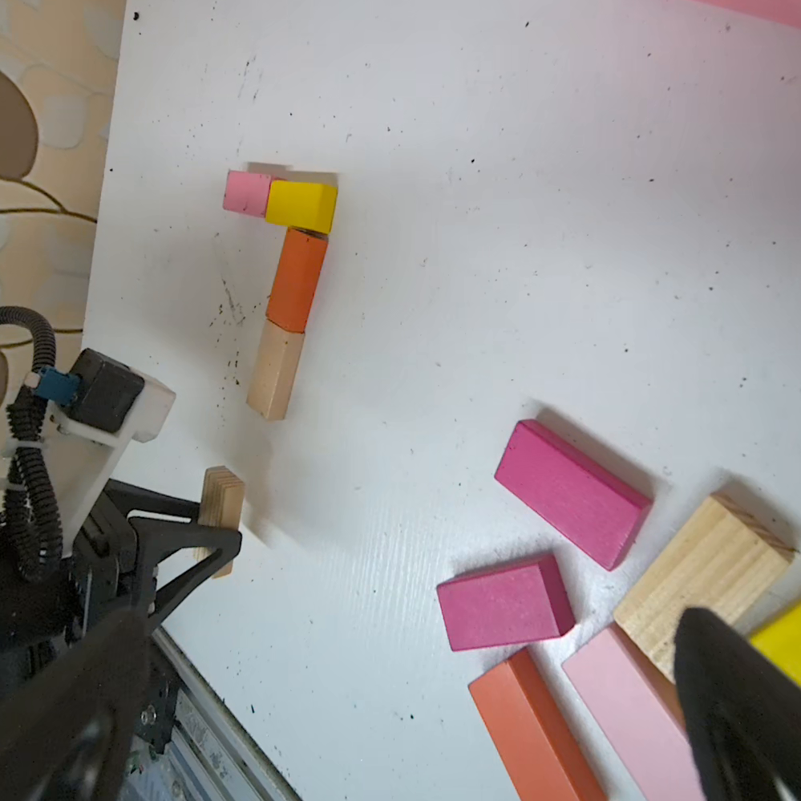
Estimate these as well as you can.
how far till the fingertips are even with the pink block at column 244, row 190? 33.9 cm.
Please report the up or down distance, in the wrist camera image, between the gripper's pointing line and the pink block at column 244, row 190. Up 0.3 cm.
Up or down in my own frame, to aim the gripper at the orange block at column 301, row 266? Down.
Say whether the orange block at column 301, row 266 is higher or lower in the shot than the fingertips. Higher.
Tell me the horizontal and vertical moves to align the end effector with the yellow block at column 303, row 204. Left 6.5 cm and up 0.6 cm.
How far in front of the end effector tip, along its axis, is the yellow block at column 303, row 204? 28.6 cm.
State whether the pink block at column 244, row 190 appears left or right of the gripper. Left.
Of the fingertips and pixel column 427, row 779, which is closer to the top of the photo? The fingertips.
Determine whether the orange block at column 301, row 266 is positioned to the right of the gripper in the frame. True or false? False.
